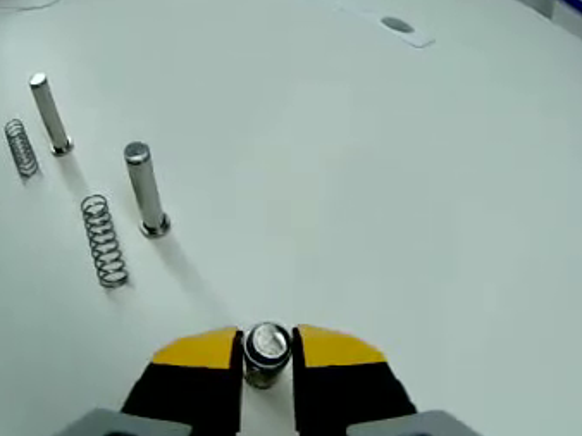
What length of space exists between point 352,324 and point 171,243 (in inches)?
3.97

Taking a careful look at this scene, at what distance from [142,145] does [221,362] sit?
9.8 centimetres

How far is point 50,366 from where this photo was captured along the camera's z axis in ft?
0.440

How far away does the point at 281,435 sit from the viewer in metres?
0.138

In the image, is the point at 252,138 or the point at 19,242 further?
the point at 252,138

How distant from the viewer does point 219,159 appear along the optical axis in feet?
0.730

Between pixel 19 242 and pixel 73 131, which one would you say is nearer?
pixel 19 242

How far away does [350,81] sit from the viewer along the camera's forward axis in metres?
0.293

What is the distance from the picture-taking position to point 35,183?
0.619 feet

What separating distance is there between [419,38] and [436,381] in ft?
1.206

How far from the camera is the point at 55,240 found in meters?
0.172

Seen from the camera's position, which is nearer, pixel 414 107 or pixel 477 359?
pixel 477 359

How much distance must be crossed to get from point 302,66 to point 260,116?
0.082 m

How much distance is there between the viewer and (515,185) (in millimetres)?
247

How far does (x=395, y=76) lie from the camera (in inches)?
12.21

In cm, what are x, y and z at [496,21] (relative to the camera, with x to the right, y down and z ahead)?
(36.5, -32.0, 48.6)

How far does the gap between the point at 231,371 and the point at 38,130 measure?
23.6 cm

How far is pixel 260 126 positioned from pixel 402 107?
0.402ft

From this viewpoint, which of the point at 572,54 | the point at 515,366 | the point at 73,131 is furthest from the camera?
the point at 572,54

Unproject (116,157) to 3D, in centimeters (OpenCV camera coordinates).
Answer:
(-11.2, -3.6, 21.1)

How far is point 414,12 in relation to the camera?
427 millimetres

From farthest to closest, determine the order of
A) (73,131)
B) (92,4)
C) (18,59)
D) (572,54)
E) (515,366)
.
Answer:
(572,54)
(92,4)
(18,59)
(73,131)
(515,366)

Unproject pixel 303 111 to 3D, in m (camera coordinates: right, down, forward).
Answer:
(0.010, -0.079, 0.260)
